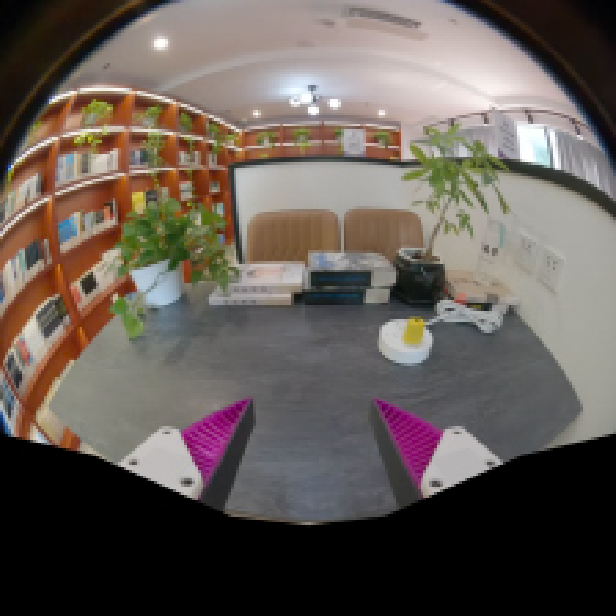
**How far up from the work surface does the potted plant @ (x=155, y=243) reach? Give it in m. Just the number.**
0.264

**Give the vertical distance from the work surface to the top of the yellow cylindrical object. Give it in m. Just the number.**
0.071

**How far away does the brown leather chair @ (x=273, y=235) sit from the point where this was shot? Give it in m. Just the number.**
1.023

